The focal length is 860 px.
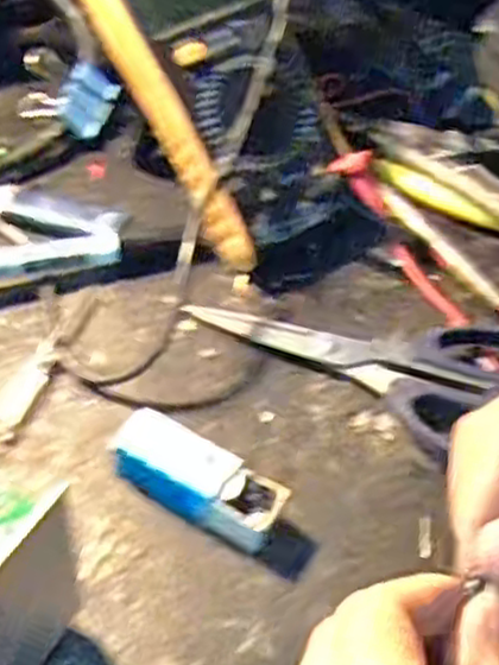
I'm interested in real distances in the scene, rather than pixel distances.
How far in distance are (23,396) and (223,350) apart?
0.304ft

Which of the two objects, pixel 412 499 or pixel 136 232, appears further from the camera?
pixel 136 232

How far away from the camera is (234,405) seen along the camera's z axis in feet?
1.228

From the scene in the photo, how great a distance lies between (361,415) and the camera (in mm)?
373

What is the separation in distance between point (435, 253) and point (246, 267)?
0.095m

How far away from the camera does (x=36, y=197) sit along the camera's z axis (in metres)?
0.460

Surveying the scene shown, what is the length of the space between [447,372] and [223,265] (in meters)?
0.121

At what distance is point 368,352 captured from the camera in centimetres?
38.6

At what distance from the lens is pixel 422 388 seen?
373 mm

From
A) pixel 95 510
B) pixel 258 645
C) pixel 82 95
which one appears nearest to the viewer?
pixel 258 645

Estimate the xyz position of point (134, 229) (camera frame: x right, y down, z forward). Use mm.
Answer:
(-58, -51, 430)

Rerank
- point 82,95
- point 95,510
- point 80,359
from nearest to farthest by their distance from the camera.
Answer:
point 95,510 < point 80,359 < point 82,95

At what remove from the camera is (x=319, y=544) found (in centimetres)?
32.9

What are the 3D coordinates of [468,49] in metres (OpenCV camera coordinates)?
(0.118, -0.154, 0.489)

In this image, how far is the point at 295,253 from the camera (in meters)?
0.429

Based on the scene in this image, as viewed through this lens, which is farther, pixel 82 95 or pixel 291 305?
pixel 82 95

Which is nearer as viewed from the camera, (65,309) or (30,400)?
(30,400)

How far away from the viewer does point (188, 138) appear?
410 mm

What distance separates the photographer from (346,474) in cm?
35.1

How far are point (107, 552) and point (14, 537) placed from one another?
80 mm

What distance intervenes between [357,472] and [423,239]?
0.145 metres

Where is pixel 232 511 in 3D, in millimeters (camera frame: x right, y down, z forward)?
(-7, 66, 319)
